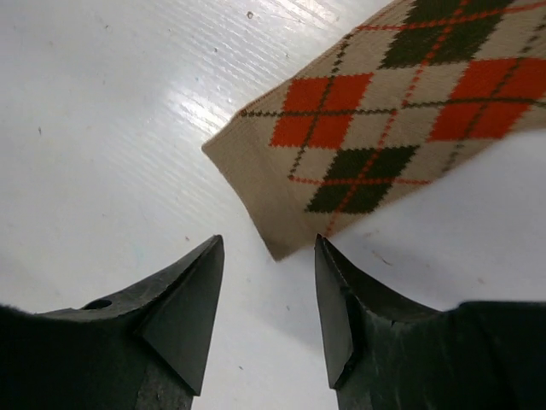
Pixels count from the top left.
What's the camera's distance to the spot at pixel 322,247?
12.8 cm
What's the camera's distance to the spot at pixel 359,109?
15.2 cm
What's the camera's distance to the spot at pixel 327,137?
16.1 cm
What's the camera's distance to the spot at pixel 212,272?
12.8 cm
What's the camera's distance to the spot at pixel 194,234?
20.0 cm
